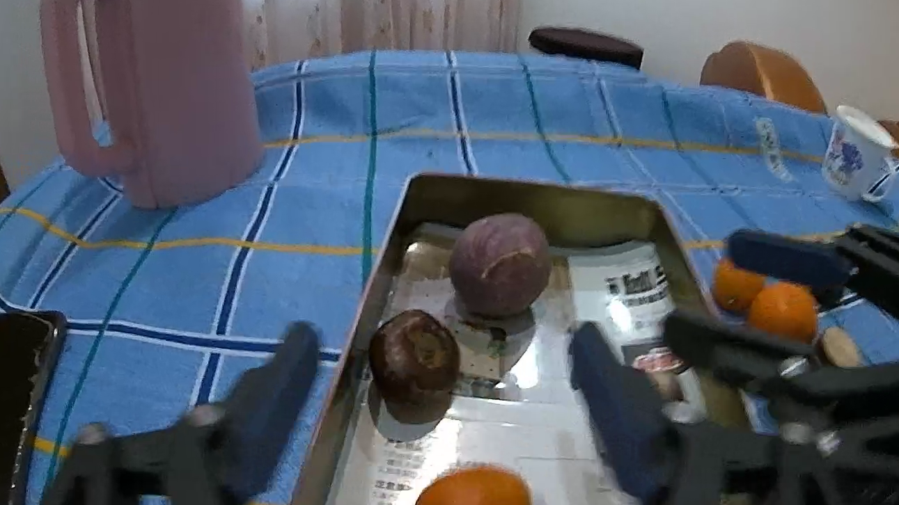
A robot must accept the correct claim about distance to the camera. Which does it accept: the dark brown fruit near (413, 364) is nearer or the pink jug is nearer? The dark brown fruit is nearer
Splitting the image down the middle and listing items per half, on which half's list, right or left, does the pink jug not appear? Right
Suppose a caption reads 'the purple round fruit near (499, 263) appears on the right side of the pink jug'. Is the caption in error? No
If the camera fired its flash, would the pink jug catch less of that light than the dark brown fruit near (413, 364)? Yes
